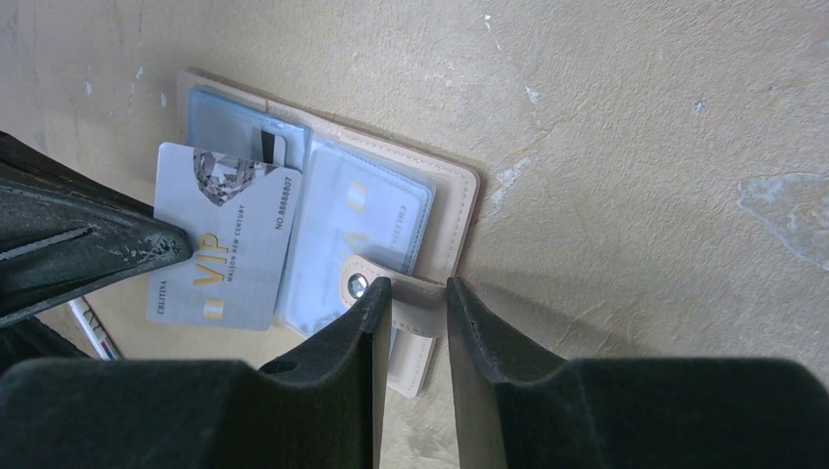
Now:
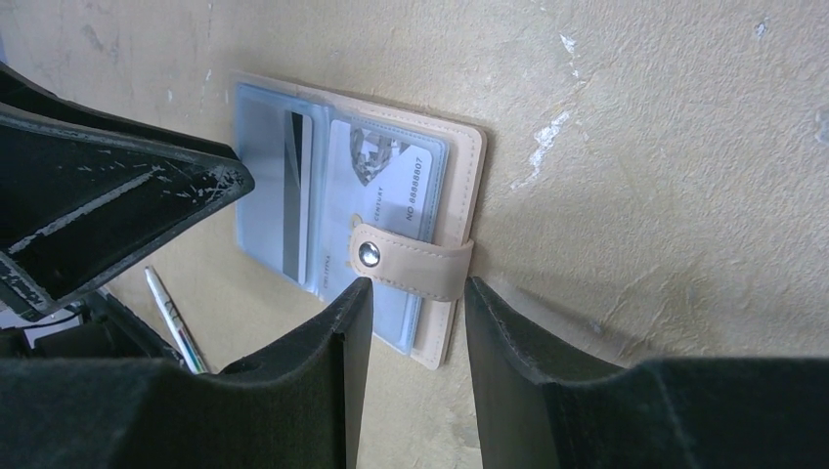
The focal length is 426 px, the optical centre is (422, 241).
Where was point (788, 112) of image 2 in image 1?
[717, 180]
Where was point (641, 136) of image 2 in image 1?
[595, 186]
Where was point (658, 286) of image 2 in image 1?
[604, 319]
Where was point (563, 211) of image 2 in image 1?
[522, 247]
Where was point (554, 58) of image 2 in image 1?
[519, 106]
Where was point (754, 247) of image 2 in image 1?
[685, 290]
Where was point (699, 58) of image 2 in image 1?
[648, 124]
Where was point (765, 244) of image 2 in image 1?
[694, 288]
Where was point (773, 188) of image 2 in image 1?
[702, 241]
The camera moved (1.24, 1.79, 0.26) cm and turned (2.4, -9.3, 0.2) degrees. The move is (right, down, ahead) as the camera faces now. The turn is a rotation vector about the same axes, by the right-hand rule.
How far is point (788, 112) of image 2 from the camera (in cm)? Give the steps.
Same point in image 1: (717, 180)
Lens distortion: small
Corrected for the turn = (717, 180) rotated by (-2.4, 9.3, -0.2) degrees = (831, 189)
Disparity in y = 189 − 112 = 77 px
Pixels from centre = 189 − 241 = -52 px
Depth = (focal length × move down − pixels from centre × move ahead) / disparity = (426 × 1.79 − (-52) × 0.26) / 77 = (762.54 − (-13.52)) / 77 = 776.06 / 77 = 10.1 cm
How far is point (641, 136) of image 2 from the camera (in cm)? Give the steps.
Same point in image 1: (595, 186)
Lens distortion: small
Corrected for the turn = (595, 186) rotated by (-2.4, 9.3, -0.2) degrees = (681, 199)
Disparity in y = 199 − 136 = 63 px
Pixels from centre = 199 − 241 = -42 px
Depth = (focal length × move down − pixels from centre × move ahead) / disparity = (426 × 1.79 − (-42) × 0.26) / 63 = (762.54 − (-10.92)) / 63 = 773.46 / 63 = 12.3 cm
